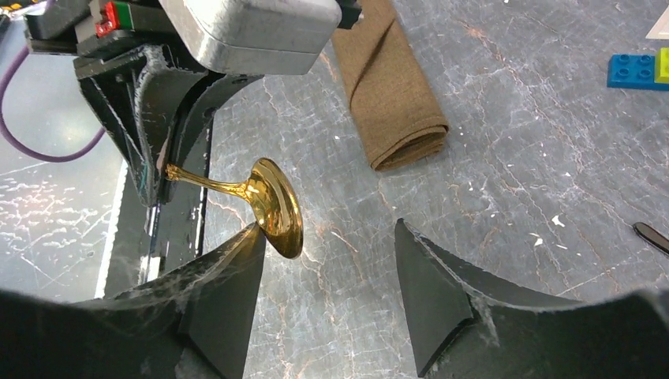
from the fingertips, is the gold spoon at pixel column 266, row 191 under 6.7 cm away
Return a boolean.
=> True
